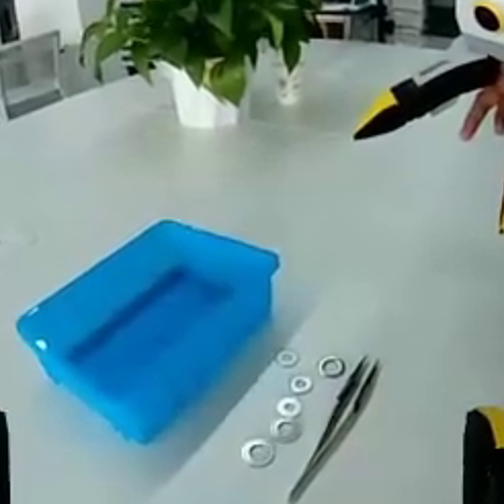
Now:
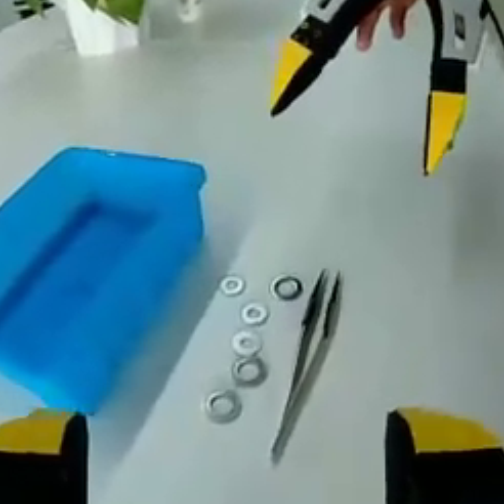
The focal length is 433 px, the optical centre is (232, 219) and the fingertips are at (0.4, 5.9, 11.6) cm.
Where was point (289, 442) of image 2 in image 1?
[306, 491]
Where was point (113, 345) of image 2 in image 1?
[181, 390]
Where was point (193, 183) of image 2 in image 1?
[267, 269]
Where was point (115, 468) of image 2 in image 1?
[156, 492]
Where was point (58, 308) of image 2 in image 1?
[139, 352]
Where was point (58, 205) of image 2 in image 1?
[150, 268]
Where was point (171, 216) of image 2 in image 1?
[245, 293]
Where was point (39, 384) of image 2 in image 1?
[112, 410]
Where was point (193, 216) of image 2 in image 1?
[264, 296]
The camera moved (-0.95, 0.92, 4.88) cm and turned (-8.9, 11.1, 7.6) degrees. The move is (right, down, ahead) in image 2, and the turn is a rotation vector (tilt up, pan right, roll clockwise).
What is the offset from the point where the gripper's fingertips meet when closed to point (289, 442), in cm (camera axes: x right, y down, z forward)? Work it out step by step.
In image 1: (306, 491)
Lens distortion: too large to triangulate
Estimated depth ~ 18.4 cm
Right of the camera ~ 2.7 cm
Down from the camera ~ 10.5 cm
Offset = (right, down, depth) - fingertips = (2.7, 10.5, 18.4) - (0.4, 5.9, 11.6) = (2.3, 4.6, 6.8) cm
Between the fingers? no
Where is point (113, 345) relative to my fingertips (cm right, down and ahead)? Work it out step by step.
In image 1: (181, 390)
Lens distortion: too large to triangulate
Estimated depth ~ 20.8 cm
Right of the camera ~ -6.1 cm
Down from the camera ~ 6.4 cm
Offset = (right, down, depth) - fingertips = (-6.1, 6.4, 20.8) - (0.4, 5.9, 11.6) = (-6.5, 0.5, 9.2) cm
Between the fingers? no
